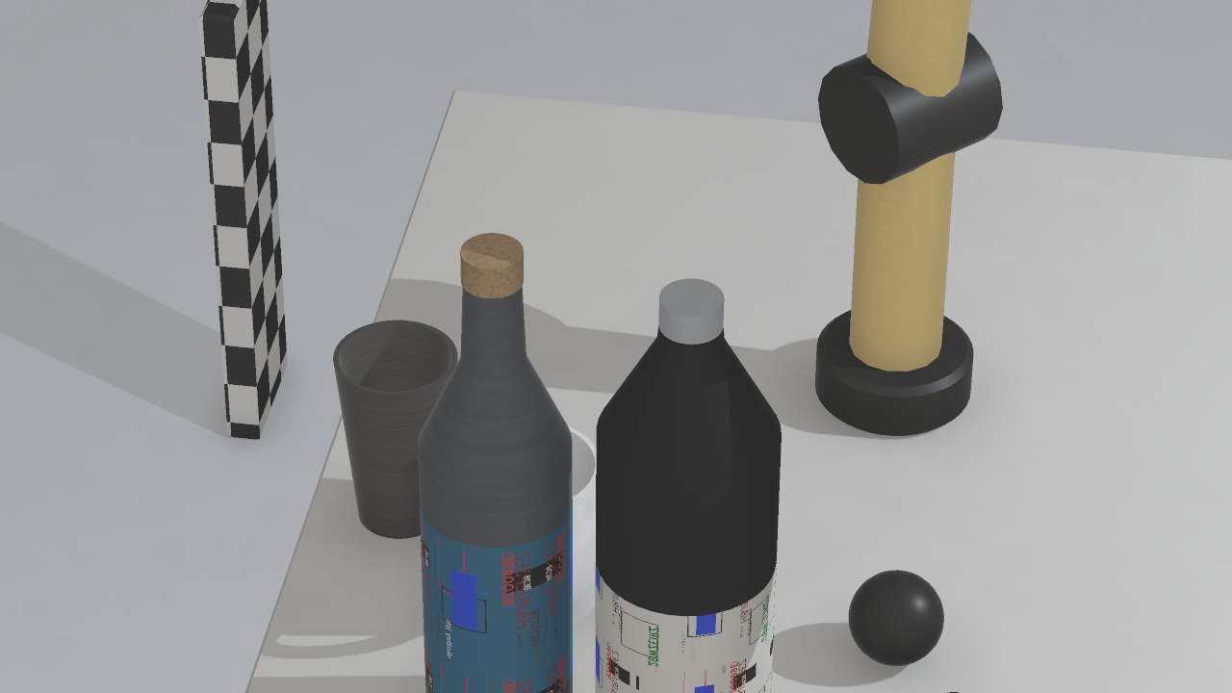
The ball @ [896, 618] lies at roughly 200 cm from the camera.
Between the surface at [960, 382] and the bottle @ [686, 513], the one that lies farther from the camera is the surface at [960, 382].
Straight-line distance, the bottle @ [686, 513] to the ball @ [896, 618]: 25 cm.
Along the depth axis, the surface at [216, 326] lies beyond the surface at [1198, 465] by 155 cm.
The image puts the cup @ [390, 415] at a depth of 206 cm.
